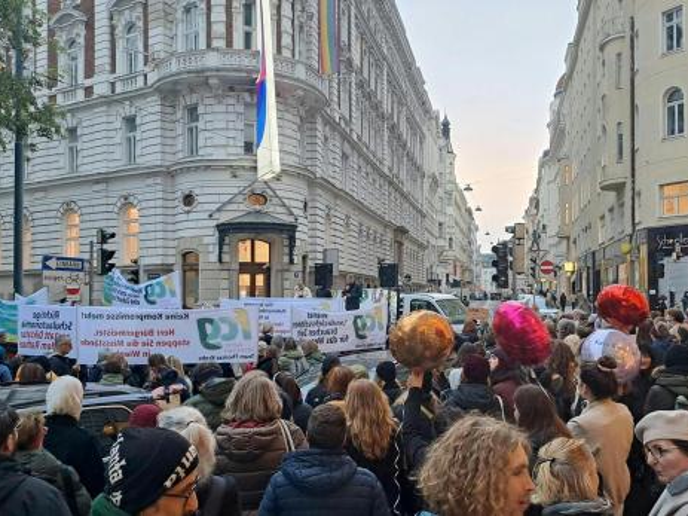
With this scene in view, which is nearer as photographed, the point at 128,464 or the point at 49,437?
the point at 128,464

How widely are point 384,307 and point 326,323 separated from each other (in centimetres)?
202

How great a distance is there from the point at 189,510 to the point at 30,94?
18.5 m

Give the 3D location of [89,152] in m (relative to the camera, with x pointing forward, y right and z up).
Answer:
(39.13, -12.25, 5.09)

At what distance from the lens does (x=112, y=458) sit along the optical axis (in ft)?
9.91

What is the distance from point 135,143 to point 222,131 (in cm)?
571

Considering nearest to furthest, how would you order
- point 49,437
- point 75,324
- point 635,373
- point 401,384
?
point 49,437 < point 635,373 < point 401,384 < point 75,324

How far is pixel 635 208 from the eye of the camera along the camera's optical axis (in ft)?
109

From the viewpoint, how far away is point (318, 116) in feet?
125

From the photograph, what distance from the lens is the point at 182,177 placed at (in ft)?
115

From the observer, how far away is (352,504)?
3733 millimetres

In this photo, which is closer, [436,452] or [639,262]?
[436,452]

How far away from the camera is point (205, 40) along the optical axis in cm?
3416

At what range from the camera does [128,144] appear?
124 ft

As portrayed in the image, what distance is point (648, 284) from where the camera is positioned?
3074 centimetres

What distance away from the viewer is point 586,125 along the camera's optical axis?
47.9m

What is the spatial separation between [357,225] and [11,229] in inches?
759

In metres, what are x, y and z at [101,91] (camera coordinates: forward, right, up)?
(38.42, -11.47, 7.89)

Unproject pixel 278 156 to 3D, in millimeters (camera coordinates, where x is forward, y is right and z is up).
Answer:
(31873, -2585, 4004)

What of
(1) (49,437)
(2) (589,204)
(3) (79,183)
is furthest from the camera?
(2) (589,204)

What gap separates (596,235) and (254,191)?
73.0 feet

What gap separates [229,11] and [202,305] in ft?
59.1

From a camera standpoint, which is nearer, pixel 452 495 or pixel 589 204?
pixel 452 495
